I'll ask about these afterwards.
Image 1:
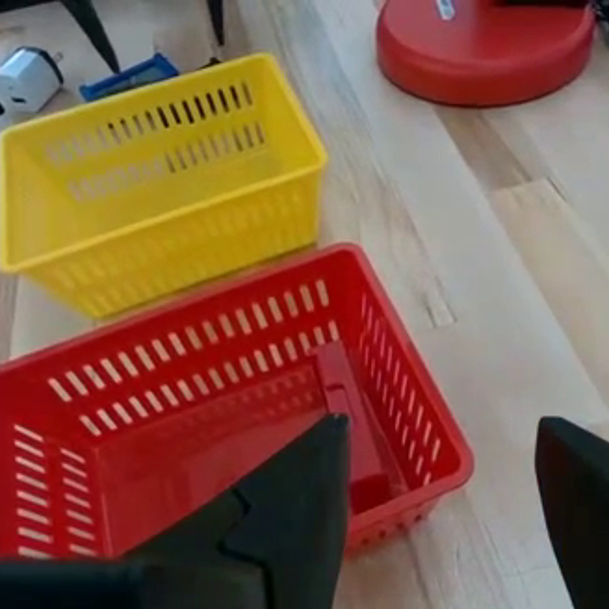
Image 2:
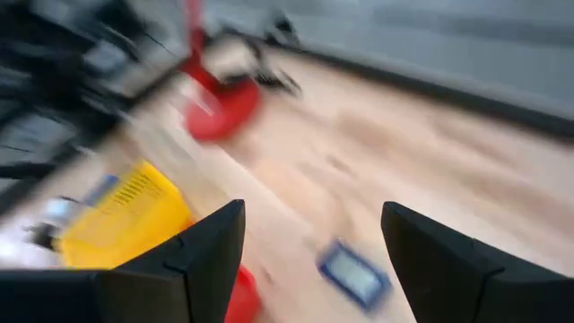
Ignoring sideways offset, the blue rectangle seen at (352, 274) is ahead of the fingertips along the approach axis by 123 mm.
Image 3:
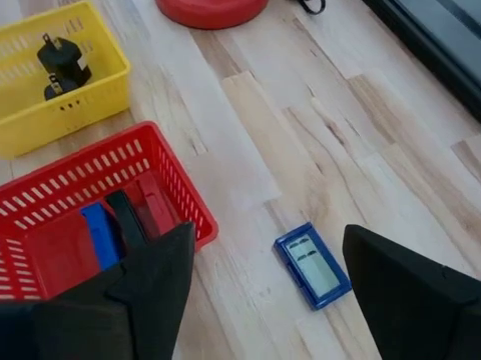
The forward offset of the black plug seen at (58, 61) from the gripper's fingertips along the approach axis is 233 mm.
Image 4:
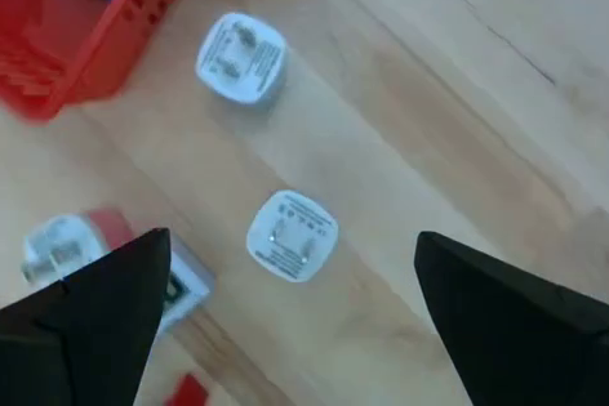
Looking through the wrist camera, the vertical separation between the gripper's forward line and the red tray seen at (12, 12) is 60 mm up.
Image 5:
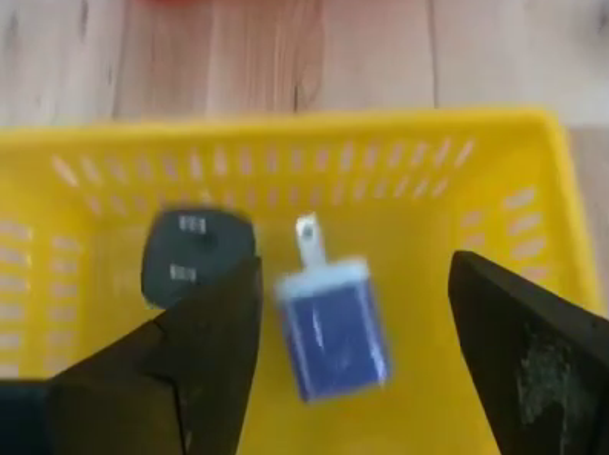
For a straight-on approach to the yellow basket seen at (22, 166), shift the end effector 86 mm to the left and 17 mm up.
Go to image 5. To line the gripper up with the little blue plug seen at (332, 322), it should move 6 mm to the left and 26 mm down.
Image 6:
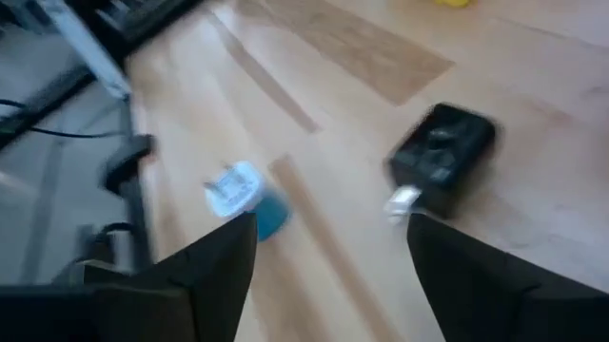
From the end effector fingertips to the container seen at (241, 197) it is 62 mm.
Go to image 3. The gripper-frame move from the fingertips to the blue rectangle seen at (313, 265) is 48 mm to the right, 98 mm down and 125 mm forward.
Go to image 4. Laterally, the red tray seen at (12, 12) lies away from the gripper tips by 125 mm to the left.
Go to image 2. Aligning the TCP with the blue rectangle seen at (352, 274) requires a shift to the right.
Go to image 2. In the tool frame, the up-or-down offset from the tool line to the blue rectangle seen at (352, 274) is 137 mm down.
